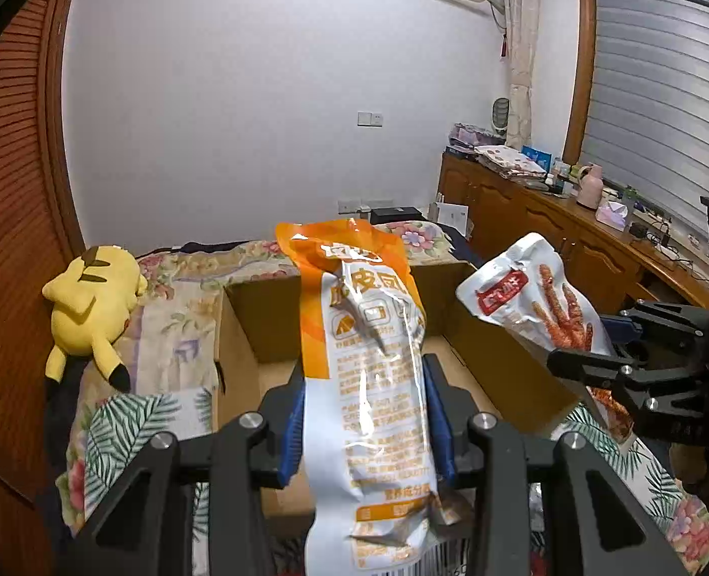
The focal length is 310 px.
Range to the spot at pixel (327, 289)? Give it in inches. About 4.6in
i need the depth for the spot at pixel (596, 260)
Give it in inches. About 42.7in
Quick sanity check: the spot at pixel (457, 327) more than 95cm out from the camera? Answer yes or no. No
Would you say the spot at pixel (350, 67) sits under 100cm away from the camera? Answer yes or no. No
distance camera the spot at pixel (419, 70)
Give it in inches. About 64.2in
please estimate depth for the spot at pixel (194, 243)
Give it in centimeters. About 115.5cm
